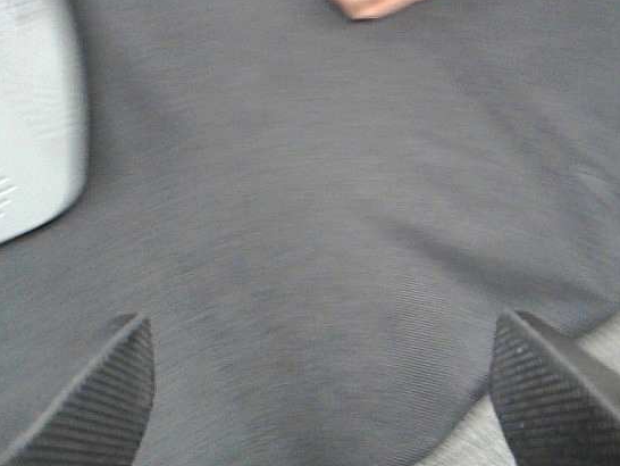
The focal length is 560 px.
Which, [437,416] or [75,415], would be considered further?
[437,416]

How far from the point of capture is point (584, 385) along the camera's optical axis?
8.7 cm

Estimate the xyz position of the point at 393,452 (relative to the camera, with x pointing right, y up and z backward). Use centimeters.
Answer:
(4.8, -12.7, -33.2)

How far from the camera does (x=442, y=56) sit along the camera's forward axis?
1.642ft

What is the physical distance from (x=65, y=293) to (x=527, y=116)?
382 millimetres

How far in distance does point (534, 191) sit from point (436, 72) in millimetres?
146

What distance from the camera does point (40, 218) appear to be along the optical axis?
0.431 metres

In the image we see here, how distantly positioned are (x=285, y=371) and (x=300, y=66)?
0.284 m

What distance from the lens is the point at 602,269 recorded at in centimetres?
37.7

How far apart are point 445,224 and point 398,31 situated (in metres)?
0.216

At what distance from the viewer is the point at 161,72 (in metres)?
0.529

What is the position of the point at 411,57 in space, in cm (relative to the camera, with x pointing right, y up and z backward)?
(9.3, 16.0, -50.3)

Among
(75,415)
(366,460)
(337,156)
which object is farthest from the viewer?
(337,156)

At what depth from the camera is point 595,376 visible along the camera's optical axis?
0.090m

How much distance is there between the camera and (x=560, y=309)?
36.6 centimetres

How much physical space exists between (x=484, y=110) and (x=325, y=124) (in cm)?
13.3

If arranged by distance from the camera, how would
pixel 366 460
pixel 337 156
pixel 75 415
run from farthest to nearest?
1. pixel 337 156
2. pixel 366 460
3. pixel 75 415

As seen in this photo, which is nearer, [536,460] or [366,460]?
[536,460]

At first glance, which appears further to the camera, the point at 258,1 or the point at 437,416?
the point at 258,1

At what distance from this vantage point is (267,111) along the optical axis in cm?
48.7

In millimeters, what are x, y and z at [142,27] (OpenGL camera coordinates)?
(-169, 208, -565)

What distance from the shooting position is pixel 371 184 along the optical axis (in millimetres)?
436

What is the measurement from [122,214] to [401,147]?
22.9 centimetres
